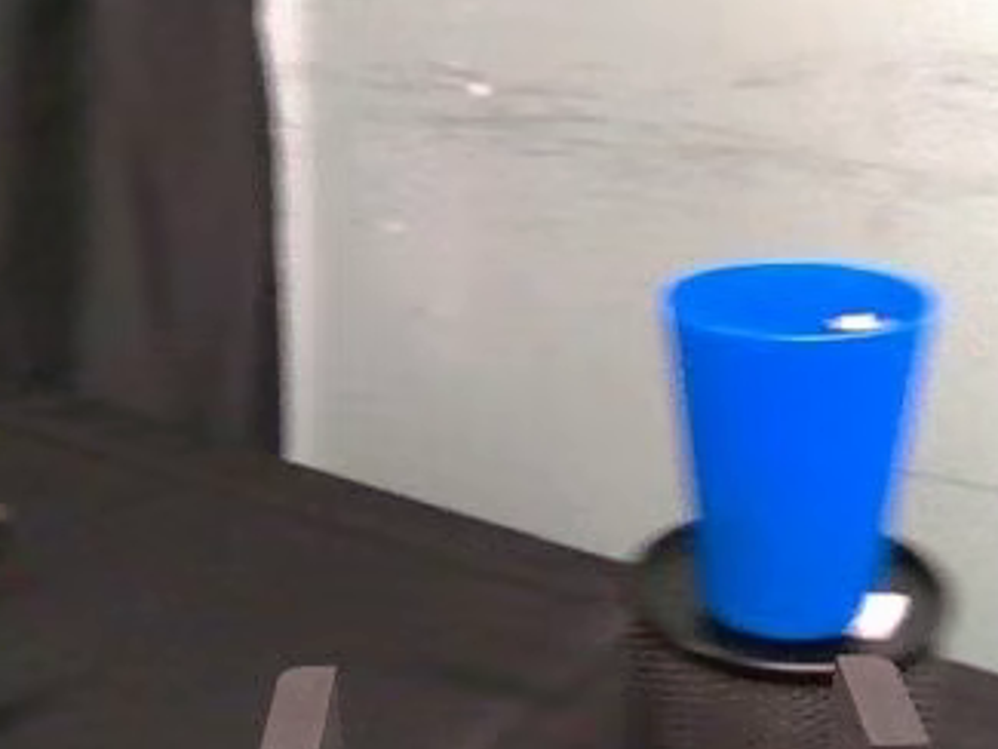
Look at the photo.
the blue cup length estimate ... 0.096 meters
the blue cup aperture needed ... 0.048 meters
